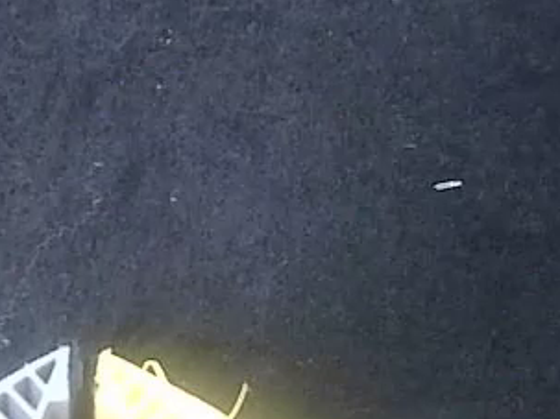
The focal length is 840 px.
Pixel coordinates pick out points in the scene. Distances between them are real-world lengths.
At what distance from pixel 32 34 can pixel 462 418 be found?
0.372ft

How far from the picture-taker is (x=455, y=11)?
175 millimetres

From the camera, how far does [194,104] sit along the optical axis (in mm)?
167

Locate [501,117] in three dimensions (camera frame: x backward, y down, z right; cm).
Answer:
(-17.4, -1.8, 4.3)

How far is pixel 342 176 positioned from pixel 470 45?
0.121 ft

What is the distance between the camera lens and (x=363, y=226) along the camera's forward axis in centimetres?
16.8

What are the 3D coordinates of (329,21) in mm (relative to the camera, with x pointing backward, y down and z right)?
(-171, -38, 10)

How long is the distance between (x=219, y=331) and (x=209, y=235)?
0.75 inches

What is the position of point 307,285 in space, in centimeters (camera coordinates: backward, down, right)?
(-16.5, 1.5, 0.5)

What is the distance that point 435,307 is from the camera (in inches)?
6.62

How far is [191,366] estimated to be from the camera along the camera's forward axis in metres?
0.161

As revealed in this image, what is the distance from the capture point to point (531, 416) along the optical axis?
0.168 meters

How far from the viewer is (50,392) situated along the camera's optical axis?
119mm

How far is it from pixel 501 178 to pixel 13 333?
10.1 centimetres

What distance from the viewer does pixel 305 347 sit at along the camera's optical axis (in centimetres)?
16.4

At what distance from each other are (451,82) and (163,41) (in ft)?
0.191

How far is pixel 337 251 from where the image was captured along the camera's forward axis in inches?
6.57
